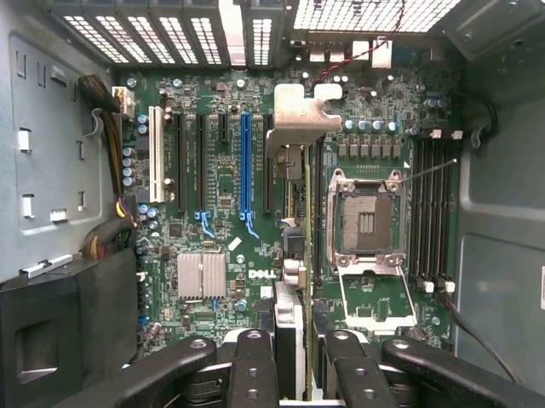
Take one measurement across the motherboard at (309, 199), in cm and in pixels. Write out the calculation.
Real size ≈ 30.7 cm
Endpoints: (137, 204), (457, 196)
Size in the image = √((457 − 137)² + (204 − 196)²) = 320 px
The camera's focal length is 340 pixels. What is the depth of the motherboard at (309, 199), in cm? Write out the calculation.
Depth = focal length × real size ÷ size in the image = 340 × 30.7 ÷ 320 = 32.6 cm
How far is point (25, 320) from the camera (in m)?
0.181
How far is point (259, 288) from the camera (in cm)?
32.5
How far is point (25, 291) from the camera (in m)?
0.180
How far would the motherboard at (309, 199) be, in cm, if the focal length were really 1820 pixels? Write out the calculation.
Depth = focal length × real size ÷ size in the image = 1820 × 30.7 ÷ 320 = 174.6 cm
